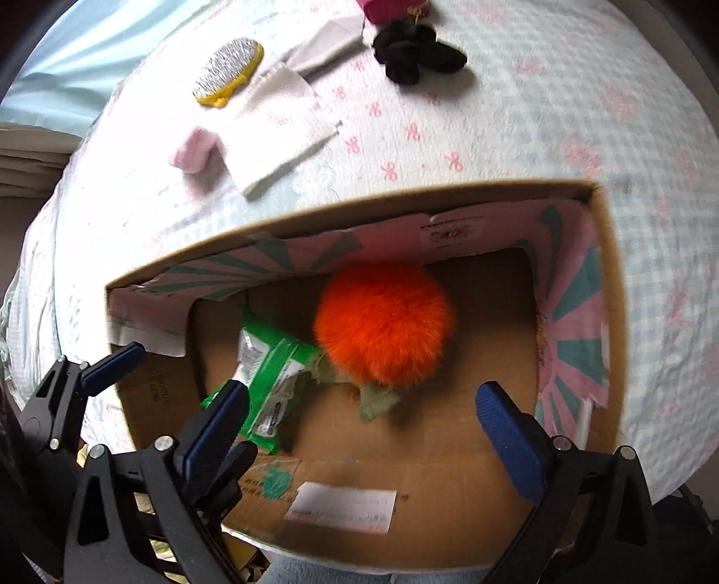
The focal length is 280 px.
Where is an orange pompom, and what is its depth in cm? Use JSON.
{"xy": [385, 319], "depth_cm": 12.6}
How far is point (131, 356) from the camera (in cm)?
14.0
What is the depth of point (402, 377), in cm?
13.2
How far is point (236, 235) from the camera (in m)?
0.105
